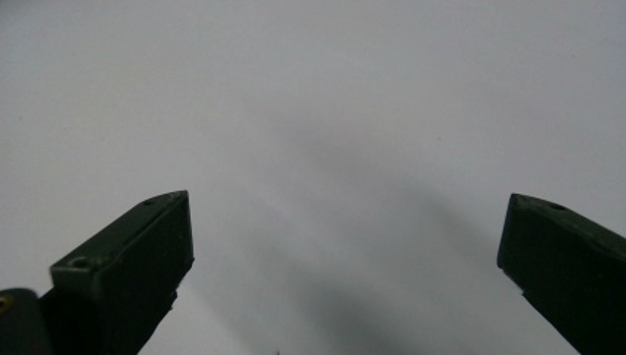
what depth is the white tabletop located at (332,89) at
204mm
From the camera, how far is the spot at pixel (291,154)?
181mm
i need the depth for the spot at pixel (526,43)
216mm
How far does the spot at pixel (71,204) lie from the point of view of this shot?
173mm
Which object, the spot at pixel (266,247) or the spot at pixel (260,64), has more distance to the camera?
the spot at pixel (260,64)
